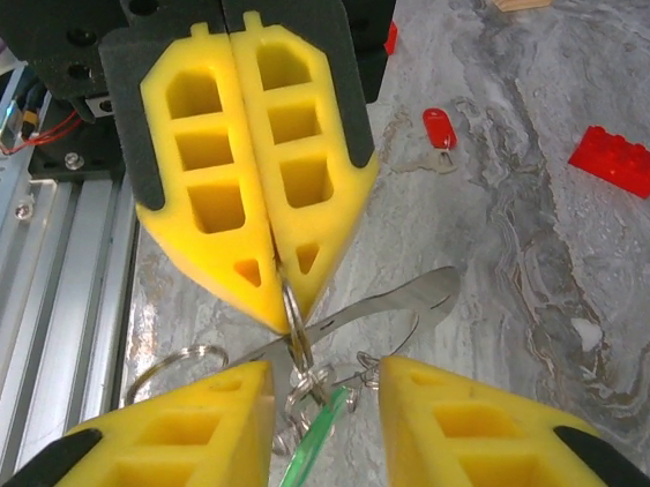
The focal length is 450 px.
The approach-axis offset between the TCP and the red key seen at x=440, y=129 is 308mm.
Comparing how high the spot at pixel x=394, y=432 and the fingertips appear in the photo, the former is lower.
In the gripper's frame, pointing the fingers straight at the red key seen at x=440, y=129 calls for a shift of 101mm right and 30mm down.
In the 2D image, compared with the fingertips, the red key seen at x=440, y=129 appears higher.
